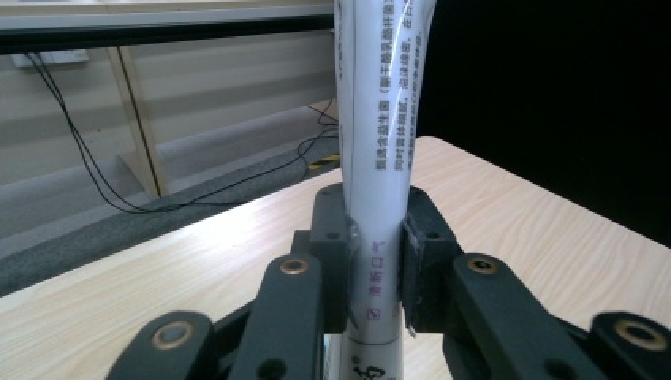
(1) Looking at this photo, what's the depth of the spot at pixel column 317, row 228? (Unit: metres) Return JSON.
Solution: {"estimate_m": 0.08}
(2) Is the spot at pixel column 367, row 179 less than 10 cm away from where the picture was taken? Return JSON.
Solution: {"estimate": true}
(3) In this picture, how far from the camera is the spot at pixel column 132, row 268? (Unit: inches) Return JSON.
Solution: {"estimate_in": 13}
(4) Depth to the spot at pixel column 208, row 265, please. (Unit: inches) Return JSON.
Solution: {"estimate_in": 14}
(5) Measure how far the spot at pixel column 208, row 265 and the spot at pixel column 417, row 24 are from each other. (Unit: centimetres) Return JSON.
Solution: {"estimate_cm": 33}
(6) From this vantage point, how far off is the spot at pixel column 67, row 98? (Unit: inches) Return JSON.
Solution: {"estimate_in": 43}
